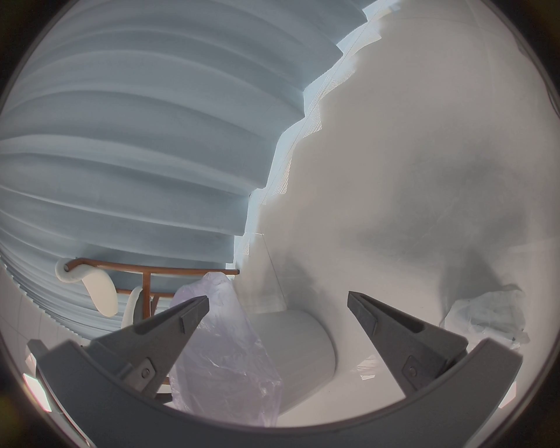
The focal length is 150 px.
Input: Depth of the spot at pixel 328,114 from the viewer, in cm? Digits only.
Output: 32.9
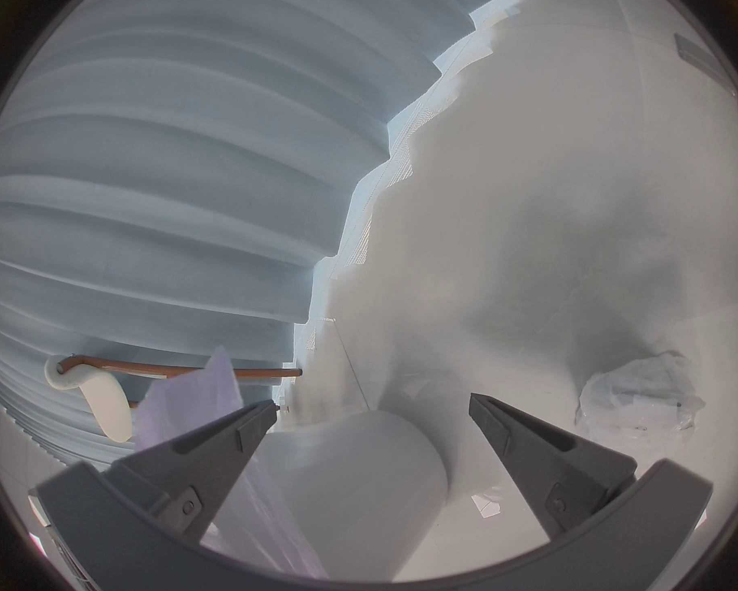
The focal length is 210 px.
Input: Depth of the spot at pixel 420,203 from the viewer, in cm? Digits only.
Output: 34.3
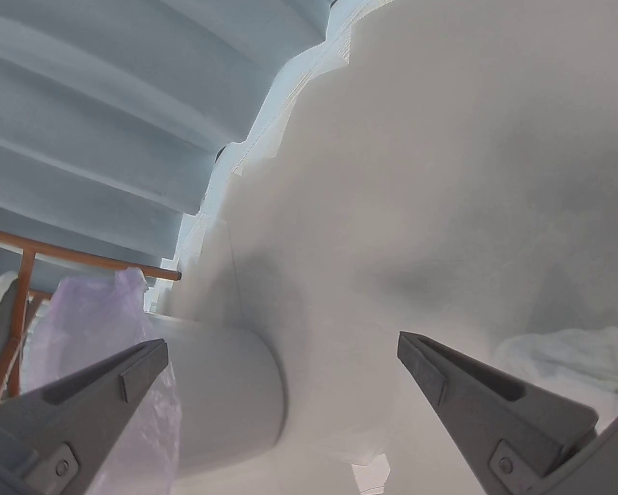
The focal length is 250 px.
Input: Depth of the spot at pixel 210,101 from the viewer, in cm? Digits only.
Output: 39.2
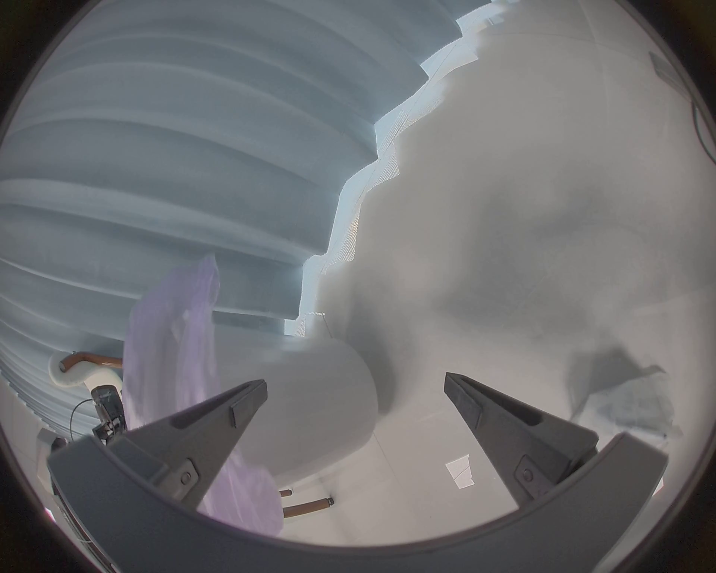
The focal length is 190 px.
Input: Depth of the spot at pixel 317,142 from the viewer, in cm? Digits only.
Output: 30.9
